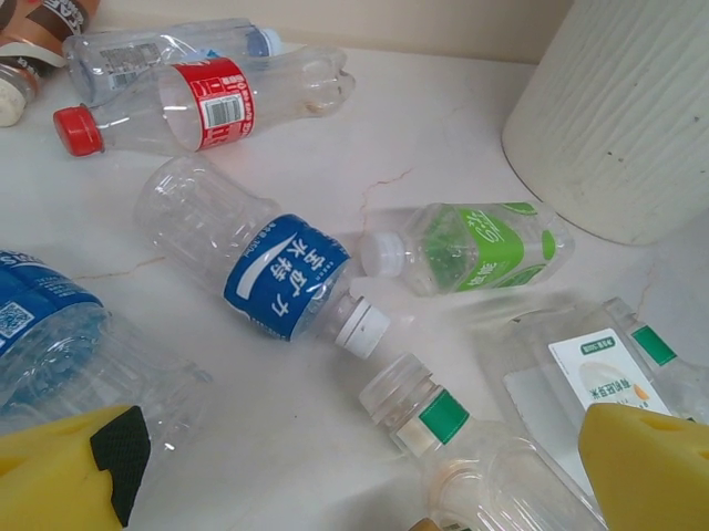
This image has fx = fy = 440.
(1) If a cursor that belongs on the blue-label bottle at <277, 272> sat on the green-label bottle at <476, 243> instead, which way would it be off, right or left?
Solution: right
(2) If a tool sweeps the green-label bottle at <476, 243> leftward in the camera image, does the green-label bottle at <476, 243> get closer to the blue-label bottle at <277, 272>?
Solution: yes
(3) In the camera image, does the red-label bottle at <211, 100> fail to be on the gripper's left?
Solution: no
